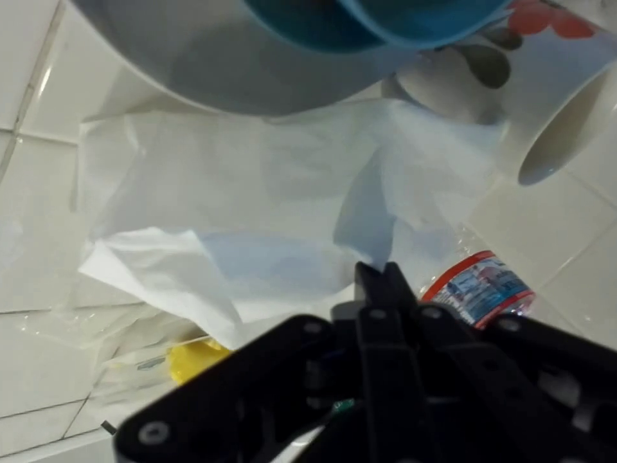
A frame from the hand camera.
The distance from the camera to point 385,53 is 9.3 inches.
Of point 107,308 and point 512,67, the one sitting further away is point 107,308.
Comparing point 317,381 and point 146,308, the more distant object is point 146,308.
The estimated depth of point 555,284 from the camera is 19.6 inches.
